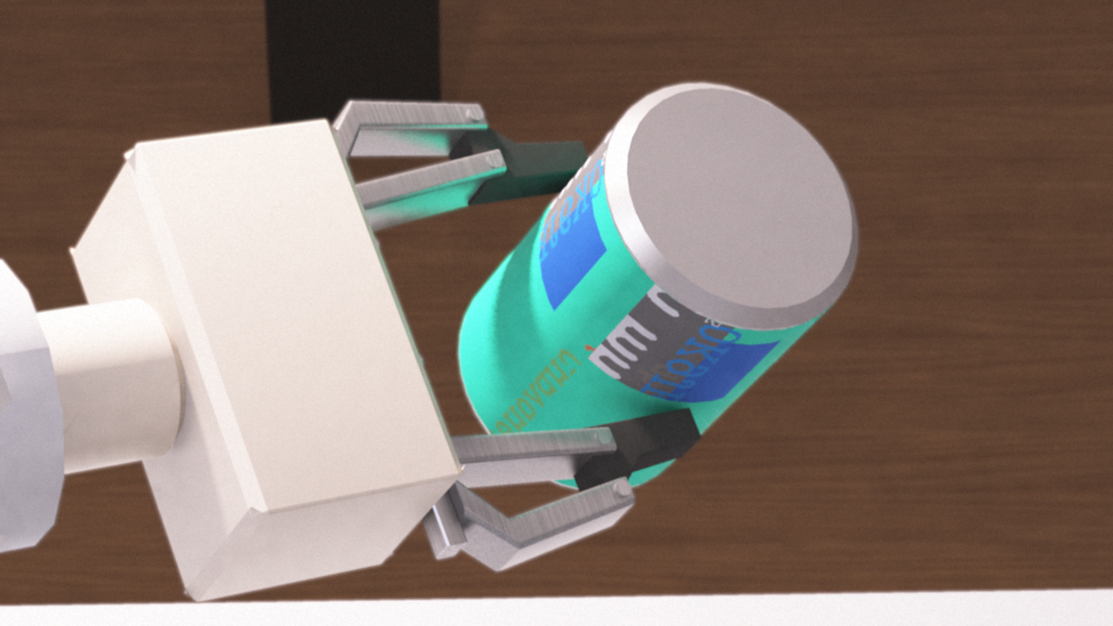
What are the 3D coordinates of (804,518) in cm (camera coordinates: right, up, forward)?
(17.4, -14.4, 224.6)

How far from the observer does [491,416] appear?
89.4 cm

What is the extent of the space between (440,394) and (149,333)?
1583mm

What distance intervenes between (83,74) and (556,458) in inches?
78.00

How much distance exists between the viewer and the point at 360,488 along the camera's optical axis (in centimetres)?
78.0

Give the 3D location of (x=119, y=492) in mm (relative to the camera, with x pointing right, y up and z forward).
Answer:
(-310, -127, 2267)

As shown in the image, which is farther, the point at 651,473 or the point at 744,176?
the point at 651,473

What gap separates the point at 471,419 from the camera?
7.684 feet

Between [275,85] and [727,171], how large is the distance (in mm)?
1801

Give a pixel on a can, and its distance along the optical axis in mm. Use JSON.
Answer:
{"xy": [663, 271], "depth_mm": 817}

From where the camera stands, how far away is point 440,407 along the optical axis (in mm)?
2354

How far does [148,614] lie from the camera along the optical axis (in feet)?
3.455

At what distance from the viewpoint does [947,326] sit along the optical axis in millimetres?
2445

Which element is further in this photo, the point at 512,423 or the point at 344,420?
the point at 512,423

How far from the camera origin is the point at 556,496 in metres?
2.266

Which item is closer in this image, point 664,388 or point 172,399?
point 172,399

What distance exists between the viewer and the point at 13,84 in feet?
8.996

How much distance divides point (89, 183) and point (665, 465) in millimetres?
1756
